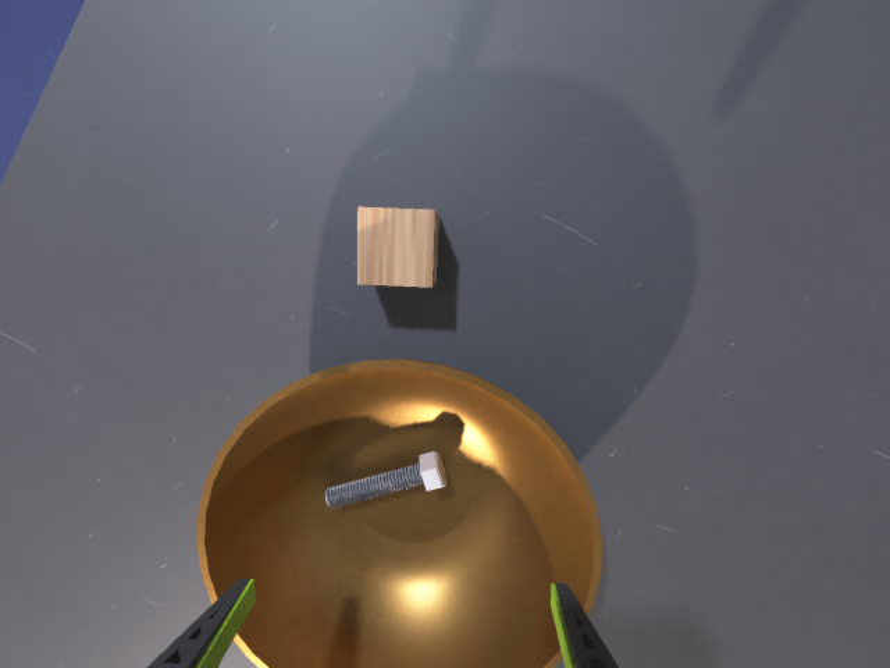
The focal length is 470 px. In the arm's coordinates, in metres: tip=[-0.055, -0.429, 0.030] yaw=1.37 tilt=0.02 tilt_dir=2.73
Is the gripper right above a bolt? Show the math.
Bolt: pixel (390, 482)
Going straight down, the gripper lands at: (422, 472)
Offset right in the image ~ -0.015 m
Offset up in the image ~ 0.001 m
Image right, in the arm's axes = (cos(yaw), sin(yaw)) = (cos(1.37), sin(1.37)) = (0.199, 0.980)
Image up, in the arm's axes = (-sin(yaw), cos(yaw)) = (-0.980, 0.199)
Move = offset right * image right + offset up * image up = -0.015 * (0.199, 0.980) + 0.001 * (-0.980, 0.199) = (-0.004, -0.015) m
Goal = tip + move = (-0.055, -0.429) + (-0.004, -0.015) = (-0.059, -0.444) m
Distance to move = sqrt((-0.004)**2 + (-0.015)**2) = 0.016 m
Lined up (within 0.02 m)? 0.016 < 0.02, so yes
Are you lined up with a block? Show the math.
Block: pixel (397, 247)
Going straight down, the gripper lands at: (422, 472)
Offset right in the image ~ -0.005 m
Offset up in the image ~ 0.107 m
Image right, in the arm's axes = (cos(yaw), sin(yaw)) = (cos(1.37), sin(1.37)) = (0.199, 0.980)
Image up, in the arm's axes = (-sin(yaw), cos(yaw)) = (-0.980, 0.199)
Move = offset right * image right + offset up * image up = -0.005 * (0.199, 0.980) + 0.107 * (-0.980, 0.199) = (-0.106, 0.016) m
Goal = tip + move = (-0.055, -0.429) + (-0.106, 0.016) = (-0.161, -0.413) m
Distance to move = sqrt((-0.106)**2 + 0.016**2) = 0.107 m
Lined up (within 0.02 m)? 0.107 >= 0.02, so no
